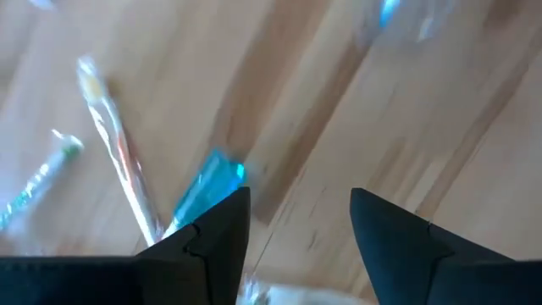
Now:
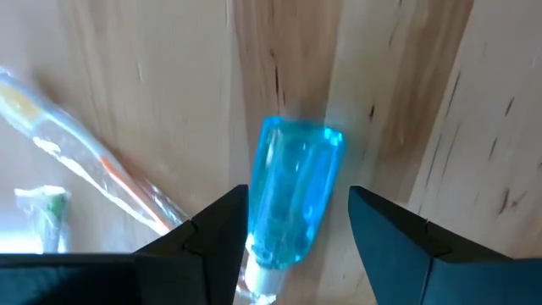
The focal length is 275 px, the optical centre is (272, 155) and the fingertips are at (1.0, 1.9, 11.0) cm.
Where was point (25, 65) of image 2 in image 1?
[108, 69]
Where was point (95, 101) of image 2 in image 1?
[134, 105]
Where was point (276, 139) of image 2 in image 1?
[215, 163]
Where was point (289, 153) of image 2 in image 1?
[217, 172]
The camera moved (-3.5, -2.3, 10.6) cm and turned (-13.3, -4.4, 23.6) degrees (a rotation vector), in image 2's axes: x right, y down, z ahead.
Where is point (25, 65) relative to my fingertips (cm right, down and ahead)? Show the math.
In image 1: (108, 69)
Lens distortion: small
Corrected for the turn = (108, 69) rotated by (13.3, 4.4, -23.6) degrees = (91, 75)
Parallax in x = 91 − 25 = 66 px
Pixels from centre = 91 − 272 = -181 px
Depth = (focal length × move right − pixels from centre × move ahead) ÷ parallax = (275 × (-3.5) − (-181) × 10.6) ÷ 66 = (-962.5 − (-1918.6)) ÷ 66 = 956.1 ÷ 66 = 14.5 cm
Right of the camera ≈ -13.2 cm
Down from the camera ≈ -4.8 cm
From the fingertips = (right, down, depth) − fingertips = (-13.2, -4.8, 14.5) − (1.0, 1.9, 11.0) = (-14.2, -6.7, 3.5) cm
If I closed now, would that point be between the fingertips? no
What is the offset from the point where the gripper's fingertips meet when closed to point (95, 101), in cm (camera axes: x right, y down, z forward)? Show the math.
In image 1: (134, 105)
Lens distortion: small
Corrected for the turn = (134, 105) rotated by (13.3, 4.4, -23.6) degrees = (132, 98)
Parallax in x = 132 − 95 = 37 px
Pixels from centre = 132 − 272 = -140 px
Depth = (focal length × move right − pixels from centre × move ahead) ÷ parallax = (275 × (-3.5) − (-140) × 10.6) ÷ 37 = (-962.5 − (-1484)) ÷ 37 = 521.5 ÷ 37 = 14.1 cm
Right of the camera = (x − centre x) × depth ÷ focal length = (95 − 272) × 14.1 ÷ 275 = -9.1 cm
Down from the camera = (y − centre y) × depth ÷ focal length = (101 − 155) × 14.1 ÷ 275 = -2.8 cm
From the fingertips = (right, down, depth) − fingertips = (-9.1, -2.8, 14.1) − (1.0, 1.9, 11.0) = (-10.1, -4.7, 3.1) cm
If I closed now, would that point be between the fingertips? no
